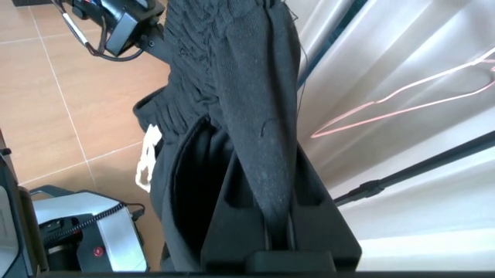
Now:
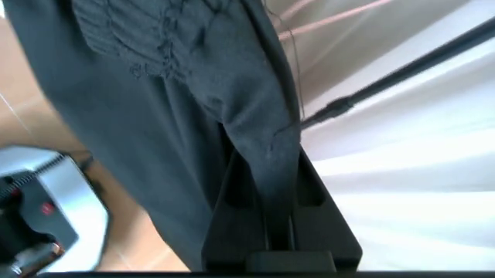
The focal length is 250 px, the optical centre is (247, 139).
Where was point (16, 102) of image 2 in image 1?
[91, 155]
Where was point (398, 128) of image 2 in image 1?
[431, 215]
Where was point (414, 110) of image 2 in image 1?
[444, 198]
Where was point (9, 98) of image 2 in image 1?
[87, 152]
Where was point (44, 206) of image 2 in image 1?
[96, 249]
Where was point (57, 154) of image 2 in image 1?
[117, 204]
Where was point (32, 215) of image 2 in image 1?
[84, 256]
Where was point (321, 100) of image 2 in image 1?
[352, 182]
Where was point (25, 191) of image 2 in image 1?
[85, 232]
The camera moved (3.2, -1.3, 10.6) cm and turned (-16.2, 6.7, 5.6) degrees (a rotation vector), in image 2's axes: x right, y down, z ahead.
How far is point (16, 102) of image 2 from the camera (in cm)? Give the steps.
In image 1: (91, 155)
Lens distortion: too large to triangulate
Depth by eye ≈ 96.1 cm
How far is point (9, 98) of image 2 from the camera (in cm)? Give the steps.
In image 1: (87, 152)
Lens distortion: too large to triangulate
Depth by eye ≈ 95.4 cm
